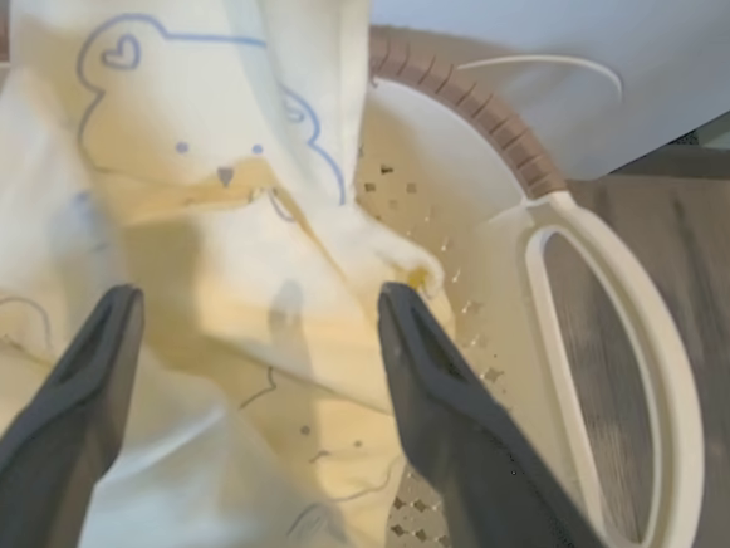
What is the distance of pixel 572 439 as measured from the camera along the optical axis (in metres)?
0.180

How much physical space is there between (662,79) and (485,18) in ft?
0.300

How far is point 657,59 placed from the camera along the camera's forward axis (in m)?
0.229

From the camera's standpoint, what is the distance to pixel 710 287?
41.4cm

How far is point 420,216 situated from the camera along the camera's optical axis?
0.709 feet

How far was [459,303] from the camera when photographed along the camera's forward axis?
21.4 centimetres

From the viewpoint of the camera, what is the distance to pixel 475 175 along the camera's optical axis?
0.201 meters

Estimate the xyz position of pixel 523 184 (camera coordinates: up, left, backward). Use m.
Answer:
(0.027, -0.047, -0.192)

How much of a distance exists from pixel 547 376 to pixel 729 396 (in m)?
0.266

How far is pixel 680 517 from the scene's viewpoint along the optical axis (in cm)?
15.8

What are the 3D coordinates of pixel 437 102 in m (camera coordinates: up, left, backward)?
(0.054, -0.023, -0.196)

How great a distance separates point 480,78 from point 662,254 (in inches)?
9.11

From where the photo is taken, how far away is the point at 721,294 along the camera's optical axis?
0.415 metres

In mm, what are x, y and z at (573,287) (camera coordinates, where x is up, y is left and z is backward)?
(-7, -120, -385)

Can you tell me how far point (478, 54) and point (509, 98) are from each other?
0.041m

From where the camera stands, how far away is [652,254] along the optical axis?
0.405 meters
